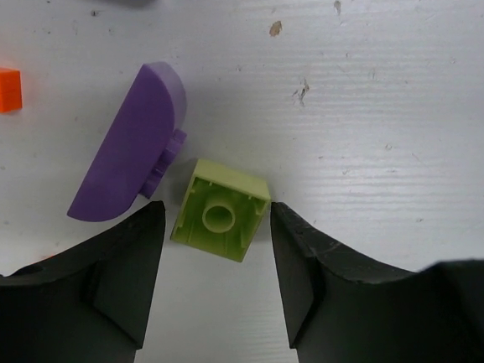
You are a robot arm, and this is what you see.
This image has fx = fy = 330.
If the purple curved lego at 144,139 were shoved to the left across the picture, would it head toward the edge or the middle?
The edge

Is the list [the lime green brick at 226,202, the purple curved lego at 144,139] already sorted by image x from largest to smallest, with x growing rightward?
Yes

